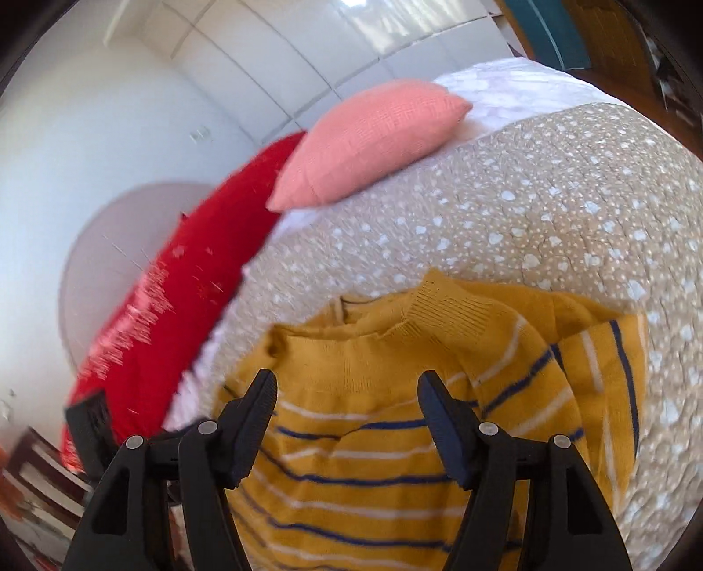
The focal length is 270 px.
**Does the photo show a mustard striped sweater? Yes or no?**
Yes.

